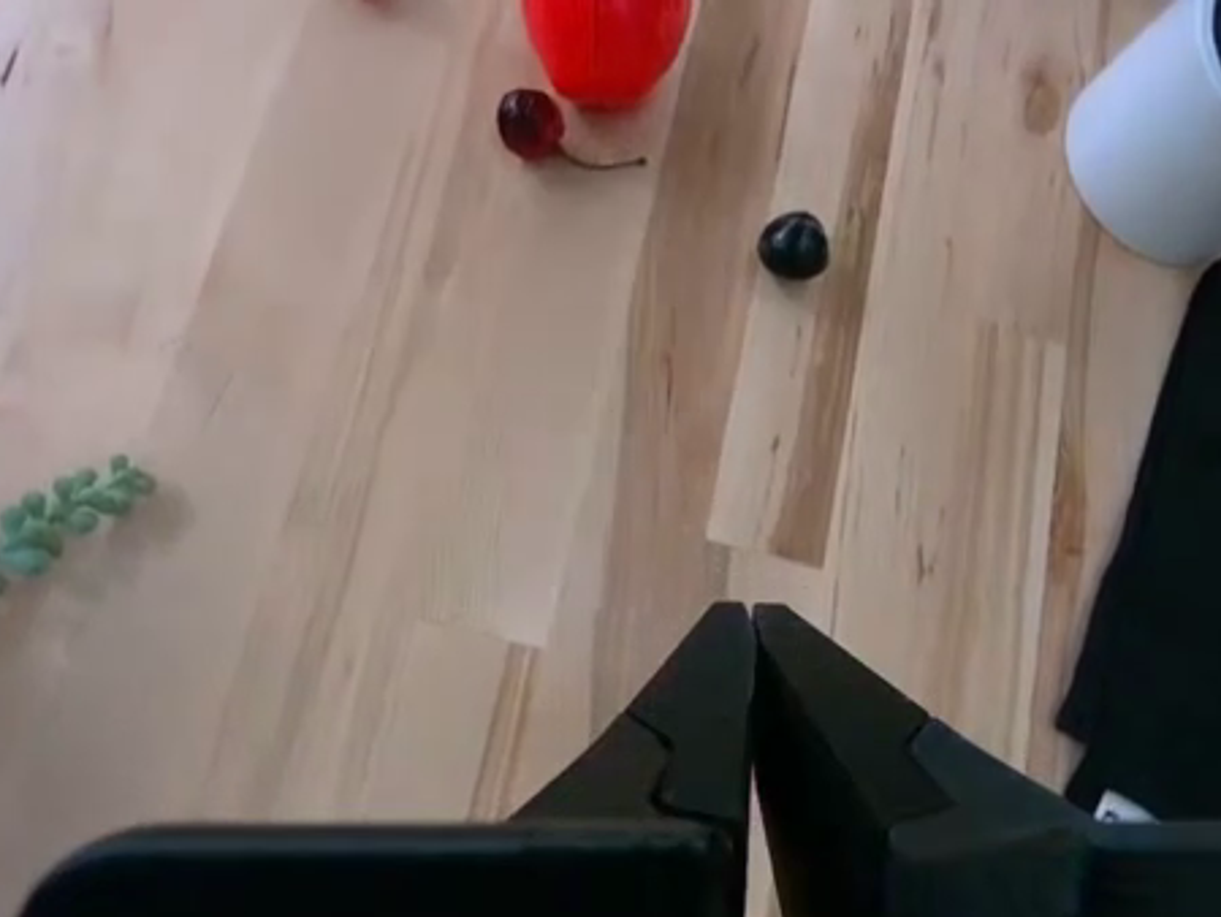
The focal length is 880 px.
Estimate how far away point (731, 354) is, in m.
0.319
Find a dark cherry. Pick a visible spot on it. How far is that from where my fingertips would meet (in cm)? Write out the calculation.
Where the fingertips would meet: at (765, 649), depth ~ 11.0 cm
Dark cherry: at (796, 242), depth ~ 31.3 cm
Forward = object depth - fingertip depth = 31.3 - 11.0 = 20.3 cm
Right of the fingertips ~ 3.0 cm
Down from the fingertips ~ -10.9 cm
Straight-line distance = sqrt(forward**2 + right**2 + down**2) = sqrt(20.3**2 + 3.0**2 + (-10.9)**2) = 23.2 cm
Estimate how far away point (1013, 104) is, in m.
0.373
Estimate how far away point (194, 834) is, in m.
0.035
